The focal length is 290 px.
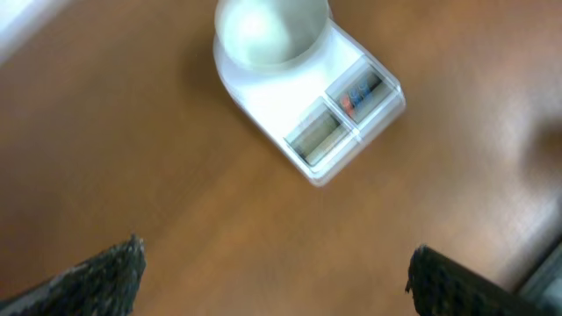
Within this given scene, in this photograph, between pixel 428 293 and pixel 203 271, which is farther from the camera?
pixel 203 271

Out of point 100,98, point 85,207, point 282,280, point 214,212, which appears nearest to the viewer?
point 282,280

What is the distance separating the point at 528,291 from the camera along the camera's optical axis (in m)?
0.281

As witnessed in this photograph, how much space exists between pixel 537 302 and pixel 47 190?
0.590 meters

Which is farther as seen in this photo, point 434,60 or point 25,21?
point 25,21

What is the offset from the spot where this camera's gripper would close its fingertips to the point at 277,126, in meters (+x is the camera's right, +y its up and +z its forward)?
(-0.005, 0.072, 0.245)

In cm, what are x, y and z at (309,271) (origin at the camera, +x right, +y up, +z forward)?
(3.2, -13.0, 32.7)

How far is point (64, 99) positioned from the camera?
414mm

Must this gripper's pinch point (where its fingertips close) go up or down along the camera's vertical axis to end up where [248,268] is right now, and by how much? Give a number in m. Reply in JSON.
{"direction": "down", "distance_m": 0.096}

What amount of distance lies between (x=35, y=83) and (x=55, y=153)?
4.77 inches

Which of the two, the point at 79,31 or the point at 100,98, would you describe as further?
the point at 79,31

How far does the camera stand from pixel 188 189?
36.3 centimetres

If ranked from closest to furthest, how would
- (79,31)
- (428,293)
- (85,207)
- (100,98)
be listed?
(428,293) → (85,207) → (100,98) → (79,31)

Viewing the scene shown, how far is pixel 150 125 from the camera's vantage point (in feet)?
1.273

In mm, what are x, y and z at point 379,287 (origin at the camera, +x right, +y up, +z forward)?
(109, -143, 315)

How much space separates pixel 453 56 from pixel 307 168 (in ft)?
0.763

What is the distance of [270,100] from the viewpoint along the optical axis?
1.098 feet

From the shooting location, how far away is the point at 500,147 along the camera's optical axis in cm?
32.6

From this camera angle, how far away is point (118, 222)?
1.204 ft

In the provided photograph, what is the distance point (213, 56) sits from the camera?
39.6 cm

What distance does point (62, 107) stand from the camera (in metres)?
0.412

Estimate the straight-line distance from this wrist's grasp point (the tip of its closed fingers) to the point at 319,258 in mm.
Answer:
251

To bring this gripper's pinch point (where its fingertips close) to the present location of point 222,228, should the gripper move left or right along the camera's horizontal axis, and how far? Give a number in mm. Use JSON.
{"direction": "left", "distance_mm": 71}

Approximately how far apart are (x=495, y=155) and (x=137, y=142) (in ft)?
1.466

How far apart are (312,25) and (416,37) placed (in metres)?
0.145

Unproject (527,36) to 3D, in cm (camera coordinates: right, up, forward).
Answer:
(30.2, 15.0, 34.7)

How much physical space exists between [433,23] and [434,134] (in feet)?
0.491
